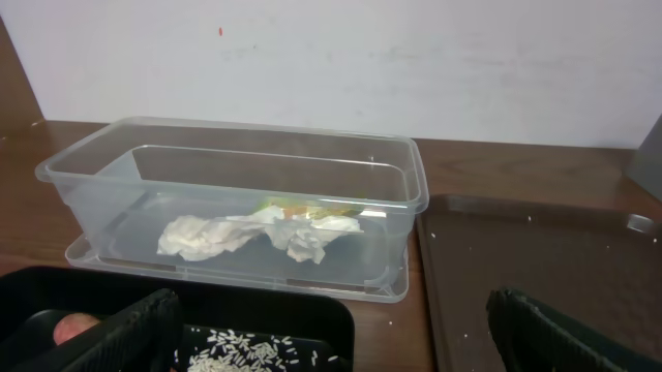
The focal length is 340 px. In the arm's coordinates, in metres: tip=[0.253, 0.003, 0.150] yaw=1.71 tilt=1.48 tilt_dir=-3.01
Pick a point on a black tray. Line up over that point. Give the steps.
Black tray: at (44, 292)
Going straight down, the gripper lands: below the picture
Gap right in the picture ≈ -0.224 m
Gap up in the picture ≈ 0.122 m
Picture right, in the arm's axes = (cos(yaw), sin(yaw)) = (cos(1.71), sin(1.71)) = (-0.139, 0.990)
Picture up, in the arm's axes = (-sin(yaw), cos(yaw)) = (-0.990, -0.139)
Move = gap right × picture right + gap up × picture up = -0.224 × (-0.139, 0.990) + 0.122 × (-0.990, -0.139) = (-0.090, -0.239) m
Goal = tip + move = (0.253, 0.003) + (-0.090, -0.239) = (0.163, -0.236) m
Distance to move = √((-0.090)² + (-0.239)²) = 0.255 m
Lined up before moving (within 0.02 m)? 0.255 ≥ 0.02, so no
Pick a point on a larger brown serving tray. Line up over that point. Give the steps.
Larger brown serving tray: at (575, 254)
Going straight down, the gripper lands: below the picture
Gap right in the picture ≈ 0.273 m
Gap up in the picture ≈ 0.207 m
Picture right, in the arm's axes = (cos(yaw), sin(yaw)) = (cos(1.71), sin(1.71)) = (-0.139, 0.990)
Picture up, in the arm's axes = (-sin(yaw), cos(yaw)) = (-0.990, -0.139)
Move = gap right × picture right + gap up × picture up = 0.273 × (-0.139, 0.990) + 0.207 × (-0.990, -0.139) = (-0.243, 0.241) m
Goal = tip + move = (0.253, 0.003) + (-0.243, 0.241) = (0.010, 0.244) m
Distance to move = √((-0.243)² + 0.241²) = 0.342 m
Lined up before moving (within 0.02 m)? 0.342 ≥ 0.02, so no
